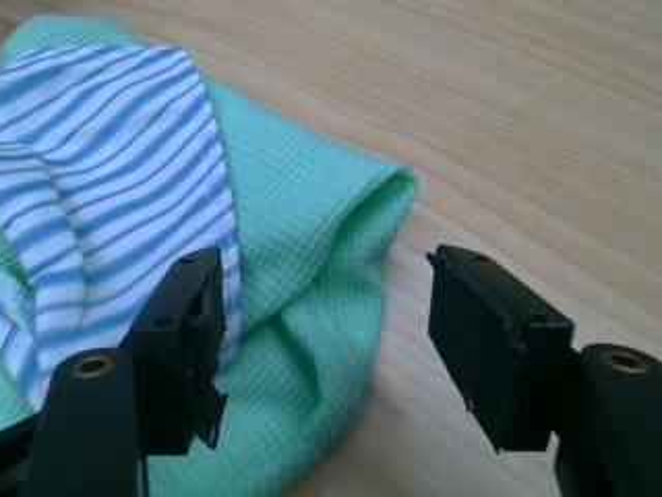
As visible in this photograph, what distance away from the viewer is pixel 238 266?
0.345ft

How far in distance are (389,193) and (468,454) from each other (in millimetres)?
72

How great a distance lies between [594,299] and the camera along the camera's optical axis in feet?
0.486

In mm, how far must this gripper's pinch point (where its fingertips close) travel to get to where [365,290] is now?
17

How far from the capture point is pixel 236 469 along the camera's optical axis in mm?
93

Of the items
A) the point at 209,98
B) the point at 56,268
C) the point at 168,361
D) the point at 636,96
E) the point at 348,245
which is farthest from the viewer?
the point at 636,96

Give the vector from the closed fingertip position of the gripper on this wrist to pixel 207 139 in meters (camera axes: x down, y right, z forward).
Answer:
(-0.040, -0.034, 0.015)

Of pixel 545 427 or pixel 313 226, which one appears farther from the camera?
pixel 313 226

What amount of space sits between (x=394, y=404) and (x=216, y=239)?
0.067 meters

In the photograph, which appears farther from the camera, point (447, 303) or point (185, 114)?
point (185, 114)

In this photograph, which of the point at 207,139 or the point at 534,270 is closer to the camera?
the point at 207,139

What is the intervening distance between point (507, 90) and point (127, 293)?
171 millimetres

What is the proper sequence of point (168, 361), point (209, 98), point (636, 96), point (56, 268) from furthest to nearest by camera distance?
point (636, 96), point (209, 98), point (56, 268), point (168, 361)

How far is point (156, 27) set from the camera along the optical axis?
203 millimetres

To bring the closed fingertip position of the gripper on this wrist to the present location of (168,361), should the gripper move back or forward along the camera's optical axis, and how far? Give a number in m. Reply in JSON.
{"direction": "back", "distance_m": 0.048}

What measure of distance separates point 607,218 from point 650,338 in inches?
1.69

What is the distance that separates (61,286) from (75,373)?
40 millimetres

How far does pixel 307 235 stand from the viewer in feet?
0.342

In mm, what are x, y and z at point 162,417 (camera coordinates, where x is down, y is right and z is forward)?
(26, -26, 66)

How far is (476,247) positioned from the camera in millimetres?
154

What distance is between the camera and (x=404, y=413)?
12.6 centimetres

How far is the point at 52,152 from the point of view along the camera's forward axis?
12.9 centimetres

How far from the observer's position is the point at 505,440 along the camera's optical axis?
0.246 feet

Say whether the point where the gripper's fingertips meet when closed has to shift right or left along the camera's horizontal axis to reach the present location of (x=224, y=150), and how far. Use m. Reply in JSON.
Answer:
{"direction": "left", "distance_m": 0.030}

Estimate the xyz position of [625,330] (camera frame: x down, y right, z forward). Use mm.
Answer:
(25, 88, 144)

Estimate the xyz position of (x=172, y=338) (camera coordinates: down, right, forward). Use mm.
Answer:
(13, -24, 65)

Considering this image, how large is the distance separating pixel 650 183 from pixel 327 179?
0.133m
